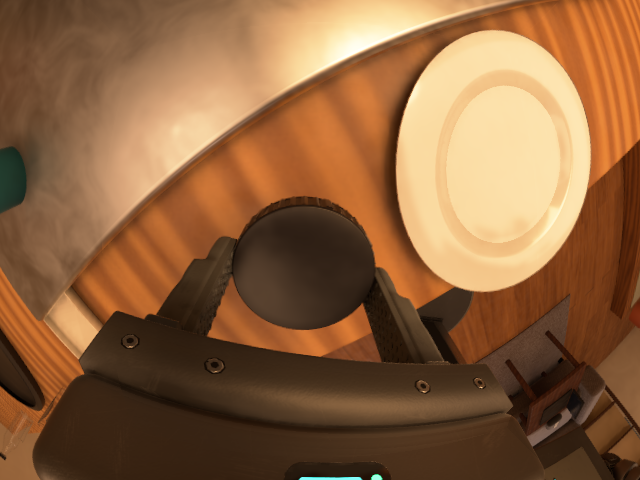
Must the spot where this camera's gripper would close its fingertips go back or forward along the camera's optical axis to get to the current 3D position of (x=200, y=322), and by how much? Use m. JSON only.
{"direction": "back", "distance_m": 0.068}

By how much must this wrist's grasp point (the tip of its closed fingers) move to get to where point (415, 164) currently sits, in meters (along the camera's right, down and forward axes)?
(0.084, -0.074, 0.049)

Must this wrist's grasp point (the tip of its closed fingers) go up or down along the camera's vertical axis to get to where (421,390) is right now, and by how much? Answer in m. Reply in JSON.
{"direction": "down", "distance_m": 0.022}

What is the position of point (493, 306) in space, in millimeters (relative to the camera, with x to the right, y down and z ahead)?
(1119, 429, 1510)

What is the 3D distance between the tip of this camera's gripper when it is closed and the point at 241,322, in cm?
15.2

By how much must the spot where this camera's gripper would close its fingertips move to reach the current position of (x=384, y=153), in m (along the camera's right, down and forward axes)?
(0.062, -0.085, 0.060)

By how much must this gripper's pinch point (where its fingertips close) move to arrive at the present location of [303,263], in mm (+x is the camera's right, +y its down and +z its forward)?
(2, -4, -19)

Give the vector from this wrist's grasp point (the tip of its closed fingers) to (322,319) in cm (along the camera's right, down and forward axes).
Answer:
(1.1, 2.8, -0.5)

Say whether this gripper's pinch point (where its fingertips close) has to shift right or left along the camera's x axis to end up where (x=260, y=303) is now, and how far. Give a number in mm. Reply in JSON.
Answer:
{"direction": "left", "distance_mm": 21}

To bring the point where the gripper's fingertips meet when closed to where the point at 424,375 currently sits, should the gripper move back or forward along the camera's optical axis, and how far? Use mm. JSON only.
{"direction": "back", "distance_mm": 87}

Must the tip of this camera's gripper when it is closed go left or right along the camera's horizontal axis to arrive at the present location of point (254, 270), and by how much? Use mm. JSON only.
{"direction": "left", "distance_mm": 22}

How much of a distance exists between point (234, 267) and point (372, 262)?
6.8cm

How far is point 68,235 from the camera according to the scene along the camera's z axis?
190 mm

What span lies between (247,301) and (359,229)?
6.8 centimetres

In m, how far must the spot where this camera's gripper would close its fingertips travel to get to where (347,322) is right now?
0.147

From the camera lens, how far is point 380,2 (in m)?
0.141

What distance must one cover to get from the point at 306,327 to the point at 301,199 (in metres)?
0.070

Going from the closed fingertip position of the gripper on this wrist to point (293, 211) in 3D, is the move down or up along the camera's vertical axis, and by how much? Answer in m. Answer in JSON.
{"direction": "up", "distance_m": 0.028}

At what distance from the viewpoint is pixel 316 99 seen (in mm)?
192

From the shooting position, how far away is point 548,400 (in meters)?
1.309
